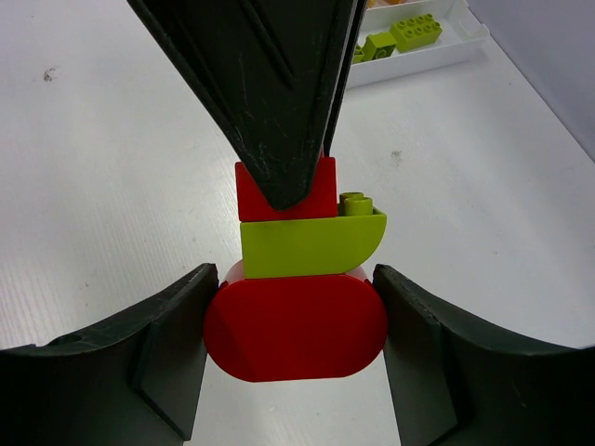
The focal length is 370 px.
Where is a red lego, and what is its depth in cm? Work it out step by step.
Location: (309, 327)
Endpoints: (205, 320), (386, 328)
Apparent size = sqrt((386 - 205)**2 + (328 - 320)**2) = 181 px
Physical size ~ 6.0 cm
Distance from the camera = focal length * physical size / apparent size = 370 * 6.0 / 181 = 12.3 cm
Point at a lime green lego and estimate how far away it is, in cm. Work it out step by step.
Location: (378, 46)
Endpoints: (361, 49), (396, 42)
Apparent size = sqrt((396 - 361)**2 + (49 - 42)**2) = 36 px
Physical size ~ 4.0 cm
Distance from the camera = focal length * physical size / apparent size = 370 * 4.0 / 36 = 41.1 cm
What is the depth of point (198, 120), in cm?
36.0
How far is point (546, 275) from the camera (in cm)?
36.7
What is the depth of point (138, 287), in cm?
28.5
